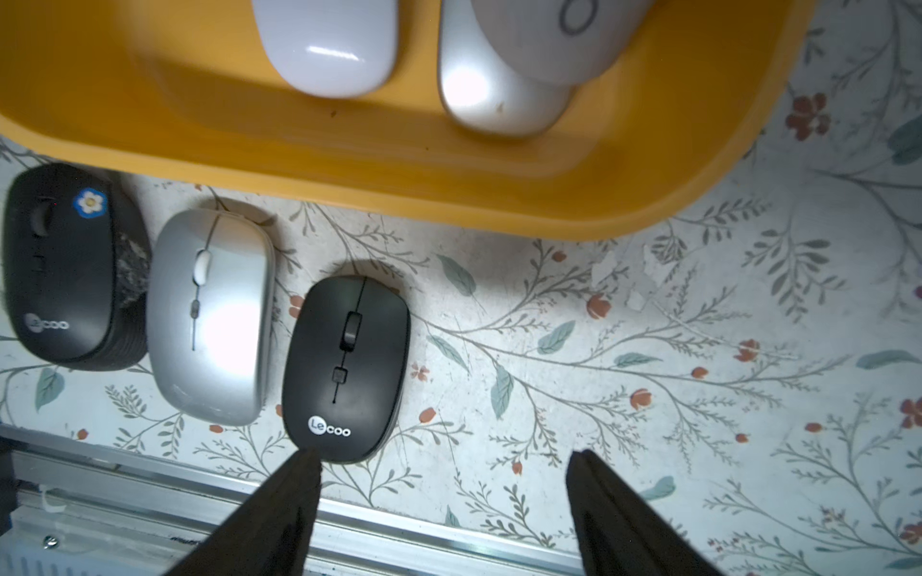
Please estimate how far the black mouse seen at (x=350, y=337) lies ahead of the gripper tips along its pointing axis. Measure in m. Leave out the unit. 0.066
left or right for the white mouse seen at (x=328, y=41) left
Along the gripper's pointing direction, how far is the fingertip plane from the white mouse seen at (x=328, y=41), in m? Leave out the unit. 0.084
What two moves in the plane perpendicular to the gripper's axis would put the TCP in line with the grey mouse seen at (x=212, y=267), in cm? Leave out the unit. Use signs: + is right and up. -11.2, 2.5
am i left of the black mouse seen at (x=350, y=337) No.
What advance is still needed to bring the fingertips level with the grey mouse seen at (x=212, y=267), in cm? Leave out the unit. 7.6
